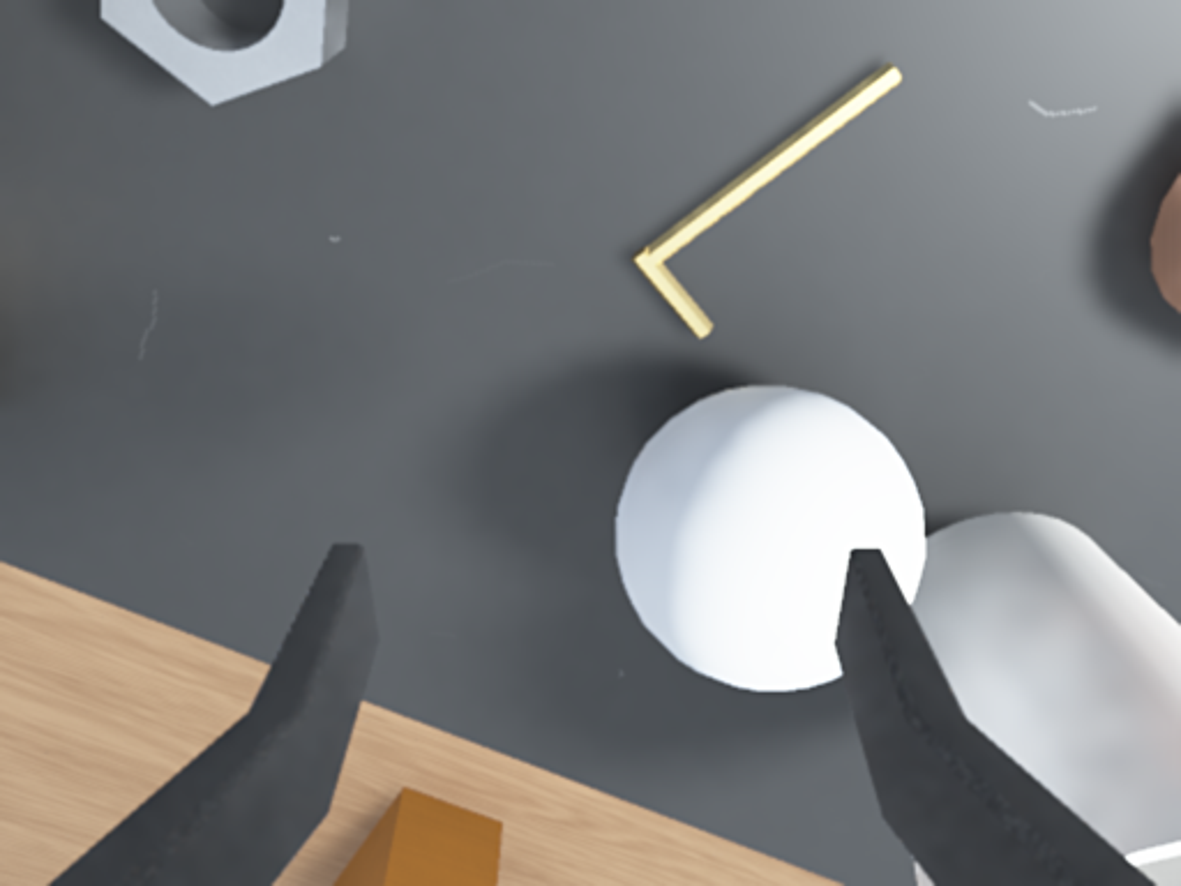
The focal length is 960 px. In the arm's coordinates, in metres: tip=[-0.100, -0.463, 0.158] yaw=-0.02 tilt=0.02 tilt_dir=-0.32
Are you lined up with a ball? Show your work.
Ball: pixel (760, 531)
Going straight down, the gripper lands at: (599, 293)
Error right in the picture ≈ 0.030 m
Error up in the picture ≈ -0.023 m
Picture right, in the arm's axes = (cos(yaw), sin(yaw)) = (cos(-0.02), sin(-0.02)) = (1.000, -0.020)
Picture up, in the arm's axes = (-sin(yaw), cos(yaw)) = (0.020, 1.000)
Move = error right × picture right + error up × picture up = 0.030 × (1.000, -0.020) + (-0.023) × (0.020, 1.000) = (0.030, -0.024) m
Target = tip + move = (-0.100, -0.463) + (0.030, -0.024) = (-0.070, -0.487) m
Distance to move = √(0.030² + (-0.024)²) = 0.038 m
Lined up (within 0.02 m)? 0.038 ≥ 0.02, so no
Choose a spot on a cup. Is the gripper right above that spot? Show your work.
Cup: pixel (1064, 672)
Going straight down, the gripper lands at: (599, 293)
Error right in the picture ≈ 0.094 m
Error up in the picture ≈ -0.057 m
Picture right, in the arm's axes = (cos(yaw), sin(yaw)) = (cos(-0.02), sin(-0.02)) = (1.000, -0.020)
Picture up, in the arm's axes = (-sin(yaw), cos(yaw)) = (0.020, 1.000)
Move = error right × picture right + error up × picture up = 0.094 × (1.000, -0.020) + (-0.057) × (0.020, 1.000) = (0.093, -0.059) m
Target = tip + move = (-0.100, -0.463) + (0.093, -0.059) = (-0.007, -0.522) m
Distance to move = √(0.093² + (-0.059)²) = 0.110 m
Lined up (within 0.02 m)? 0.110 ≥ 0.02, so no
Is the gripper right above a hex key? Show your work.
Hex key: pixel (746, 188)
Going straight down, the gripper lands at: (599, 293)
Error right in the picture ≈ 0.031 m
Error up in the picture ≈ 0.026 m
Picture right, in the arm's axes = (cos(yaw), sin(yaw)) = (cos(-0.02), sin(-0.02)) = (1.000, -0.020)
Picture up, in the arm's axes = (-sin(yaw), cos(yaw)) = (0.020, 1.000)
Move = error right × picture right + error up × picture up = 0.031 × (1.000, -0.020) + 0.026 × (0.020, 1.000) = (0.032, 0.025) m
Target = tip + move = (-0.100, -0.463) + (0.032, 0.025) = (-0.068, -0.438) m
Distance to move = √(0.032² + 0.025²) = 0.041 m
Lined up (within 0.02 m)? 0.041 ≥ 0.02, so no
